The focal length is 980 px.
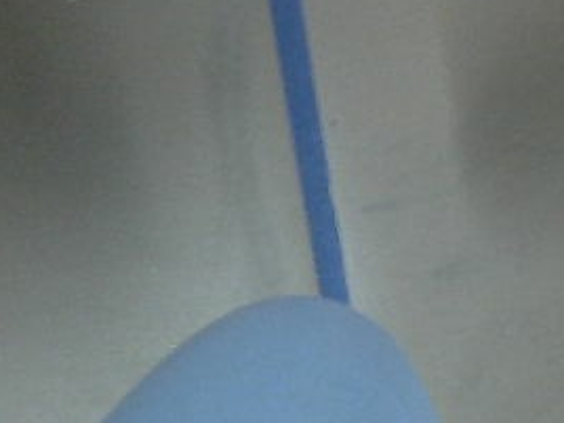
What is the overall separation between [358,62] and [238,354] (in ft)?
0.491

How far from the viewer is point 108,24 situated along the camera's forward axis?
31.5 cm

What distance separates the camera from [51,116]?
328mm

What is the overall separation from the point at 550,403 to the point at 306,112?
0.125 m

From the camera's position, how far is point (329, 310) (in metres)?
0.209

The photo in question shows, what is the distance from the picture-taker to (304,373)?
0.162 metres

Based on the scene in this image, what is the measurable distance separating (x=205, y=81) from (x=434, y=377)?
122mm

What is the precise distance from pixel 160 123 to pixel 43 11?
4.8cm

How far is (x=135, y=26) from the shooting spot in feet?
1.027

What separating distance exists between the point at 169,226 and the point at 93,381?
0.224 ft

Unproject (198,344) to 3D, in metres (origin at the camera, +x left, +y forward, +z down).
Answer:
(0.016, 0.188, 0.025)

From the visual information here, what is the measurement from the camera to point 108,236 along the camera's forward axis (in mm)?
337

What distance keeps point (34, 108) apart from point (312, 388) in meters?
0.201

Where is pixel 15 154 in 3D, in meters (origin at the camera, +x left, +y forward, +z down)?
(0.086, 0.336, -0.018)

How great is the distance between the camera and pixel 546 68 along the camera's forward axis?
287 mm

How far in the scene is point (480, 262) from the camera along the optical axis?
1.013 feet

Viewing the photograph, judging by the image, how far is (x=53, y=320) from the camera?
35.1 centimetres

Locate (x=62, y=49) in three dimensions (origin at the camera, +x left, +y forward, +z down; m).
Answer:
(0.067, 0.321, -0.050)
